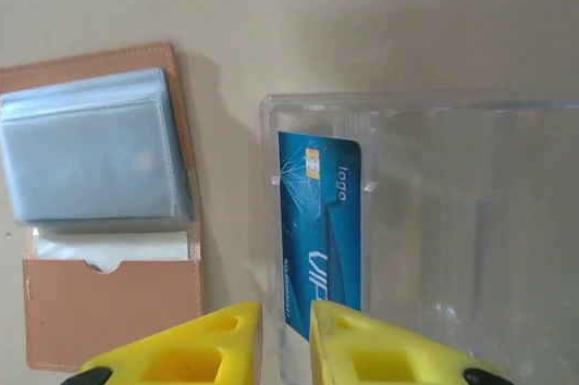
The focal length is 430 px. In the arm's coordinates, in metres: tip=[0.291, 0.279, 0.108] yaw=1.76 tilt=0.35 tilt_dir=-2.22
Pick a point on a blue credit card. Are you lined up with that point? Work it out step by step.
Blue credit card: pixel (321, 224)
Going straight down, the gripper lands at: (326, 232)
Offset right in the image ≈ -0.003 m
Offset up in the image ≈ 0.002 m
Image right, in the arm's axes = (cos(yaw), sin(yaw)) = (cos(1.76), sin(1.76)) = (-0.188, 0.982)
Image up, in the arm's axes = (-sin(yaw), cos(yaw)) = (-0.982, -0.188)
Move = offset right × image right + offset up × image up = -0.003 × (-0.188, 0.982) + 0.002 × (-0.982, -0.188) = (-0.001, -0.003) m
Target = tip + move = (0.291, 0.279) + (-0.001, -0.003) = (0.290, 0.276) m
Length of the move = √((-0.001)² + (-0.003)²) = 0.003 m
Lined up (within 0.02 m)? 0.003 < 0.02, so yes
